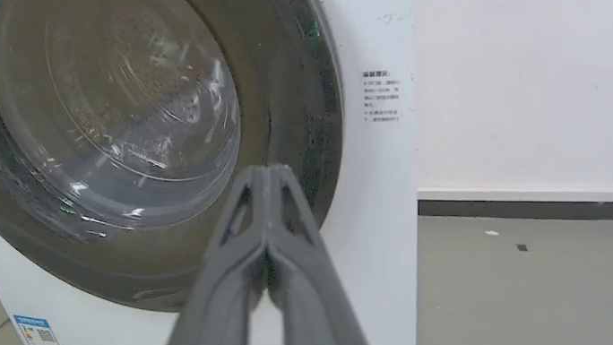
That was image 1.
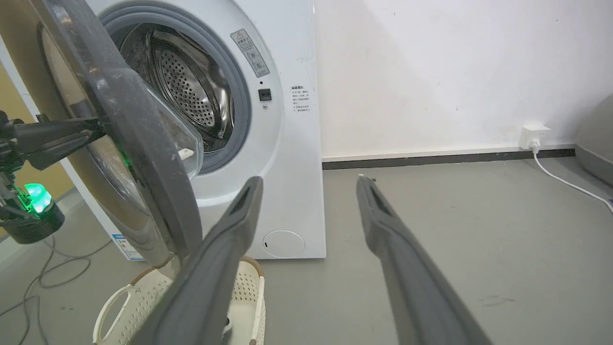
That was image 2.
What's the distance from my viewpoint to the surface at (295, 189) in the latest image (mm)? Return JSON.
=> {"estimate_mm": 542}
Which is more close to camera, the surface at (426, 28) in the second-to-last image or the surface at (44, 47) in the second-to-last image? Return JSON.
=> {"estimate": "surface at (44, 47) in the second-to-last image"}
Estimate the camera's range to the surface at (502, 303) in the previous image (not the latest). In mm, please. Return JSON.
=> {"estimate_mm": 805}
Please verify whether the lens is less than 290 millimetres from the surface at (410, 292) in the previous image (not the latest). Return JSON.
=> {"estimate": false}
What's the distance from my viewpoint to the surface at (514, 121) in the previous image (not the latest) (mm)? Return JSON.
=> {"estimate_mm": 907}
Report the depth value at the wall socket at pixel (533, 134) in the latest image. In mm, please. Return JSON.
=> {"estimate_mm": 951}
